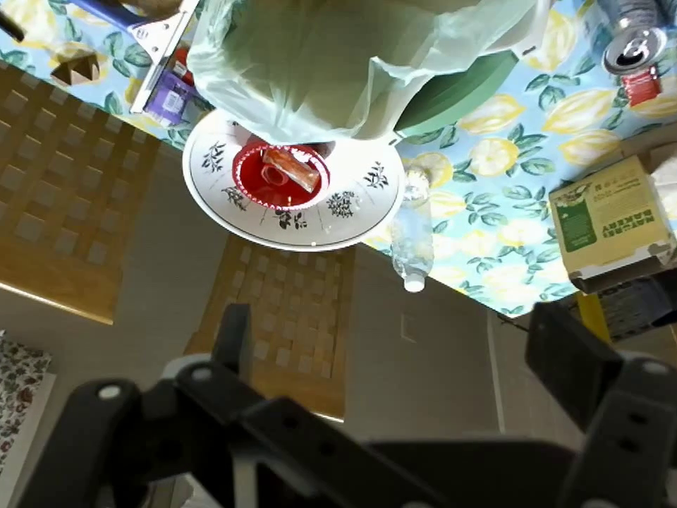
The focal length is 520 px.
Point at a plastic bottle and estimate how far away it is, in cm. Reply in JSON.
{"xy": [412, 233], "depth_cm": 82.6}
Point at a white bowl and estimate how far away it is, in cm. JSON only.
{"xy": [204, 179], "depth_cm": 81.1}
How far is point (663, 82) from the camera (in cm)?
66.1
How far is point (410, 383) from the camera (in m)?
2.087
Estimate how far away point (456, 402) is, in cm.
219.6
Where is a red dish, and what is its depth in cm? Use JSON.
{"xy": [268, 186], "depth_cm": 84.1}
